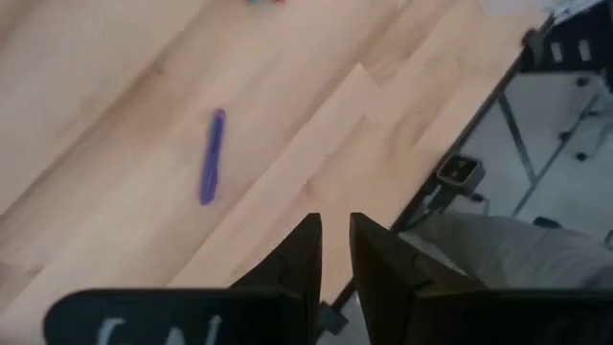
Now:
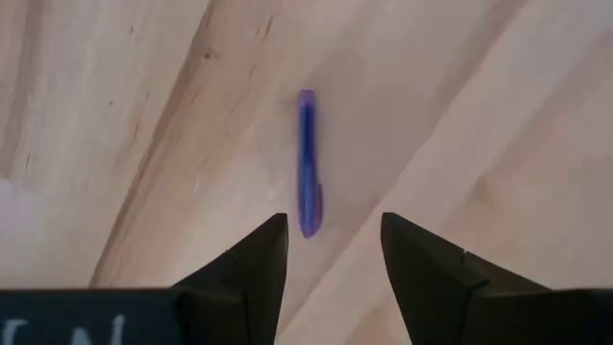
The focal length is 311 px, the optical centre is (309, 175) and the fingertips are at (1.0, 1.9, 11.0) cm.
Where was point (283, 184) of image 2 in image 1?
[193, 165]
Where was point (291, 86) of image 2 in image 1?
[211, 105]
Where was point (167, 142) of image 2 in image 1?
[109, 124]
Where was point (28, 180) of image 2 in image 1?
out of view
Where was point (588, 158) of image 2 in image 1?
[360, 176]
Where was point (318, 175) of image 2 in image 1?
[218, 163]
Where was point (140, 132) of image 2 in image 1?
[87, 113]
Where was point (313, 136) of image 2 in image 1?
[219, 138]
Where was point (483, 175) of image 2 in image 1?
[311, 177]
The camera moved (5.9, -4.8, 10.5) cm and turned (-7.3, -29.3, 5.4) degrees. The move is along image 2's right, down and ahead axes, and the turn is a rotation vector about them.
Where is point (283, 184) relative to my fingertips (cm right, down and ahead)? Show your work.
Match in image 1: (193, 165)
Lens distortion: small
With the camera's turn undone = (193, 165) rotated by (7.3, 29.3, -5.4) degrees = (355, 129)
Shift in x = 355 - 283 = 72 px
Pixels from centre = 355 - 309 = 46 px
Depth = (focal length * move right - pixels from centre * move ahead) / shift = (311 * 5.9 - 46 * 10.5) / 72 = (1834.9 - 483) / 72 = 1351.9 / 72 = 18.8 cm
Right of the camera = (x - centre x) * depth / focal length = (283 - 309) * 18.8 / 311 = -1.6 cm
Down from the camera = (y - centre y) * depth / focal length = (184 - 175) * 18.8 / 311 = 0.5 cm
Offset = (right, down, depth) - fingertips = (-1.6, 0.5, 18.8) - (1.0, 1.9, 11.0) = (-2.6, -1.4, 7.8) cm
Between the fingers? no
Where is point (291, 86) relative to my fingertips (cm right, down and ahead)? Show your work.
Match in image 1: (211, 105)
Lens distortion: small
With the camera's turn undone = (211, 105) rotated by (7.3, 29.3, -5.4) degrees = (365, 66)
Shift in x = 365 - 291 = 74 px
Pixels from centre = 365 - 309 = 56 px
Depth = (focal length * move right - pixels from centre * move ahead) / shift = (311 * 5.9 - 56 * 10.5) / 74 = (1834.9 - 588) / 74 = 1246.9 / 74 = 16.9 cm
Right of the camera = (x - centre x) * depth / focal length = (291 - 309) * 16.9 / 311 = -1.0 cm
Down from the camera = (y - centre y) * depth / focal length = (86 - 175) * 16.9 / 311 = -4.8 cm
Offset = (right, down, depth) - fingertips = (-1.0, -4.8, 16.9) - (1.0, 1.9, 11.0) = (-2.0, -6.7, 5.9) cm
Between the fingers? no
